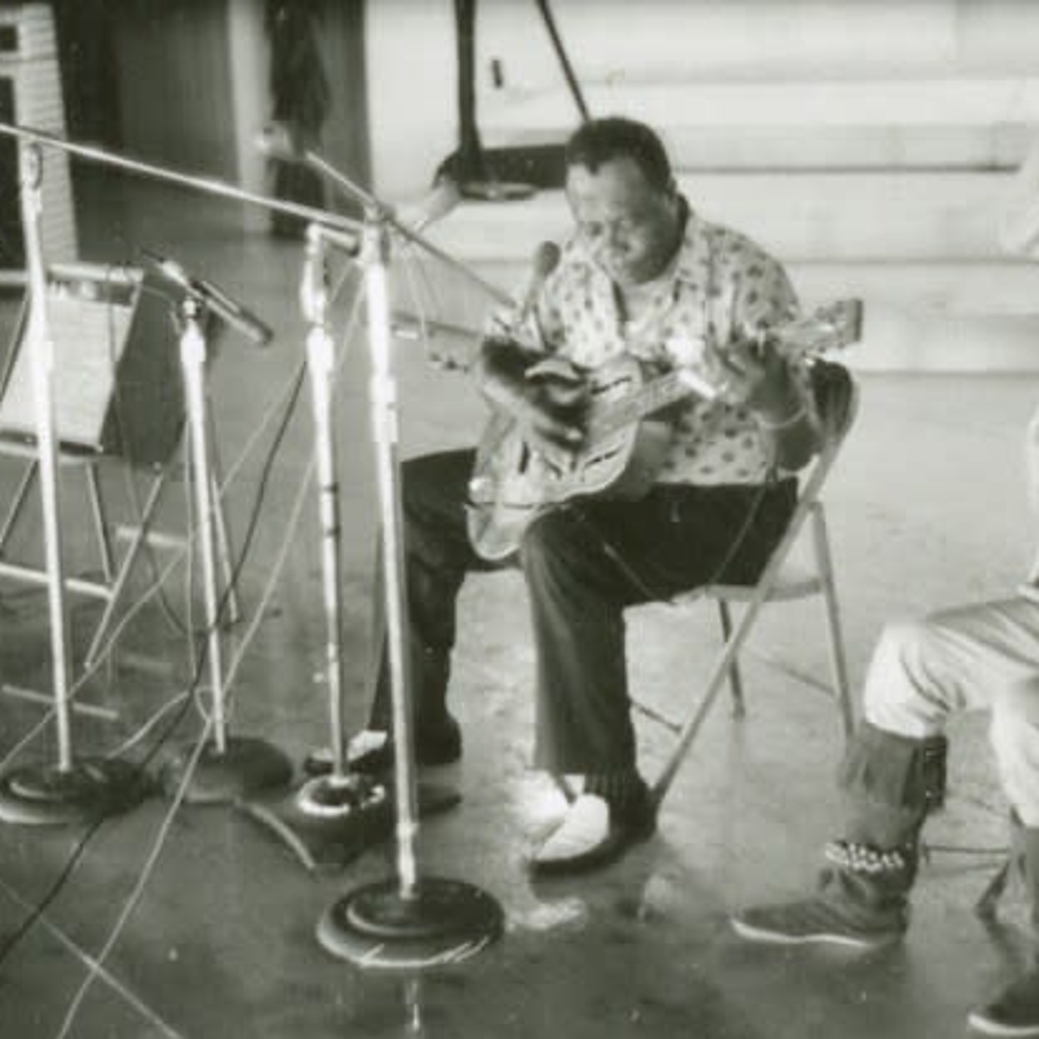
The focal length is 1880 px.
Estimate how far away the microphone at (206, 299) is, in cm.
346.3
